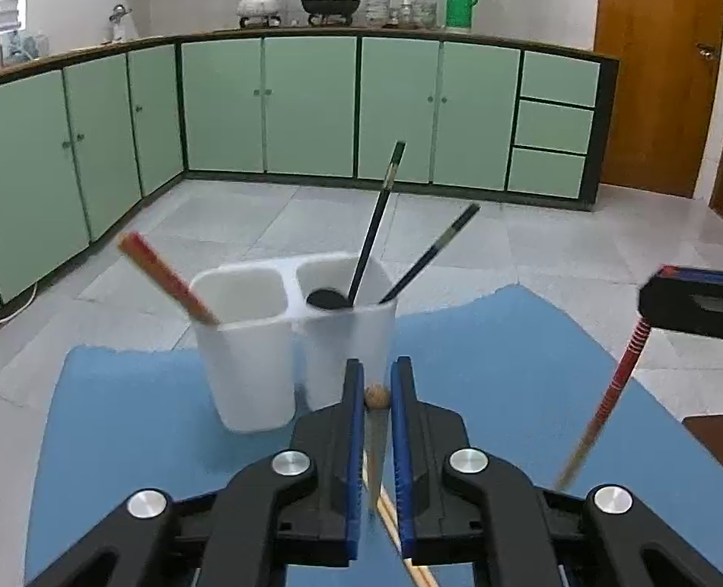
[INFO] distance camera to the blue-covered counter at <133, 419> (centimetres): 37
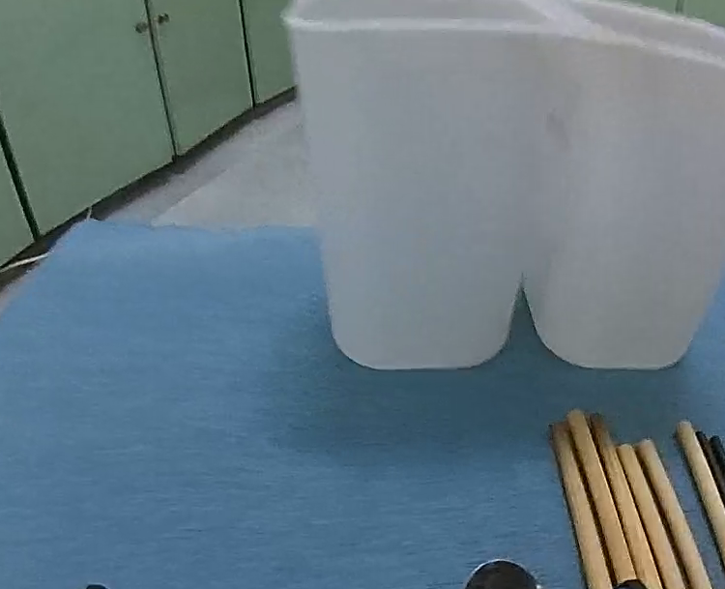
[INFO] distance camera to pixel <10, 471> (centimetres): 18
